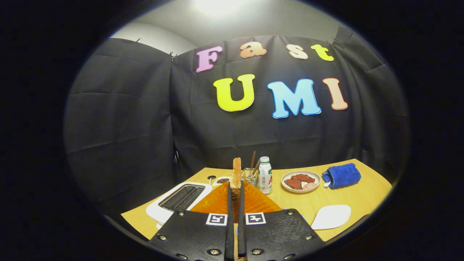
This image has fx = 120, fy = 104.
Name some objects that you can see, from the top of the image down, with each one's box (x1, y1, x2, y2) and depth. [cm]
yellow letter u: [213, 74, 255, 111]; 87.8 cm
blue letter m: [268, 79, 322, 119]; 71.5 cm
white bottle: [258, 157, 272, 195]; 45.1 cm
glass cup: [241, 168, 258, 187]; 56.0 cm
bowl of food: [281, 170, 321, 193]; 49.0 cm
bowl of food: [212, 177, 231, 190]; 60.6 cm

